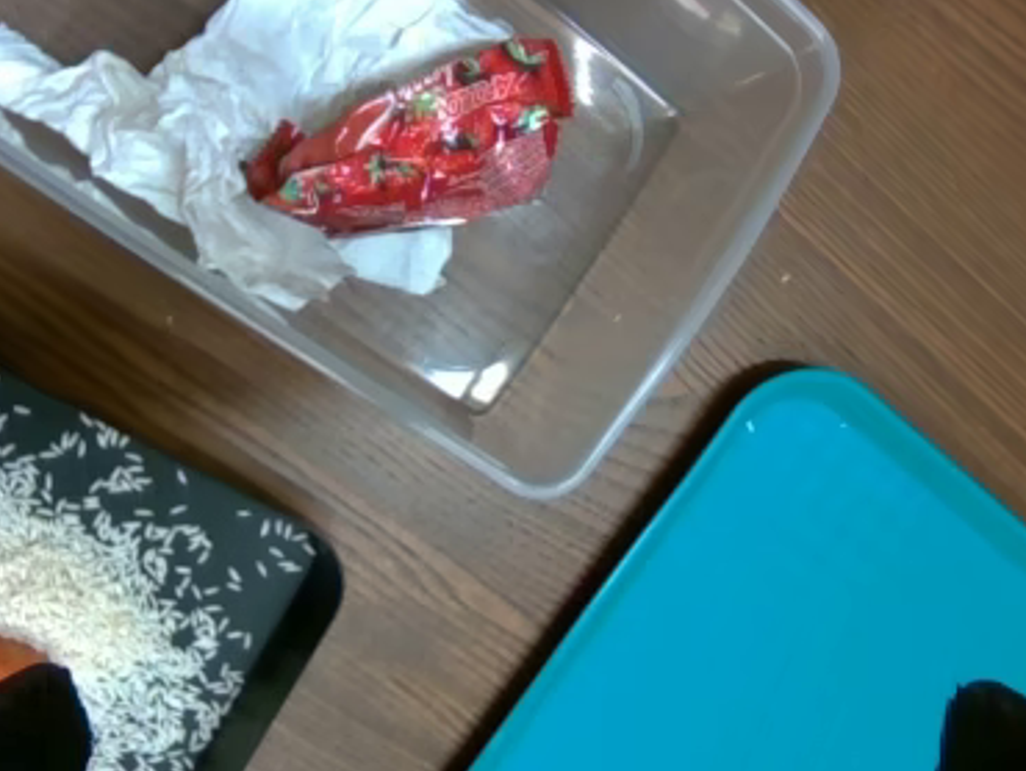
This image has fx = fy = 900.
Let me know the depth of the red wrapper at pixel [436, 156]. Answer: 308 mm
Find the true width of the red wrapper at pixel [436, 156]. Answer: 48 mm
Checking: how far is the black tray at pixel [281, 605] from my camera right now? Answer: 368 mm
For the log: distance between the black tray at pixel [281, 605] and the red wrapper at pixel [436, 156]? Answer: 191 mm
